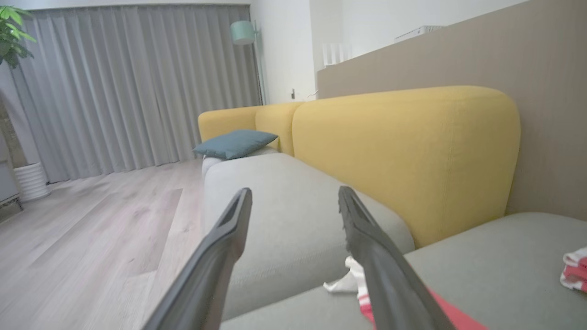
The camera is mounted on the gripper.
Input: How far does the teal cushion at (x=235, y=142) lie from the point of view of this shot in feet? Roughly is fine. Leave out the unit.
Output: 5
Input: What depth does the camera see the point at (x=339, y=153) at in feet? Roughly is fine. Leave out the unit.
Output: 3
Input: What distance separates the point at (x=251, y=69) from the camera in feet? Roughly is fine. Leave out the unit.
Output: 11
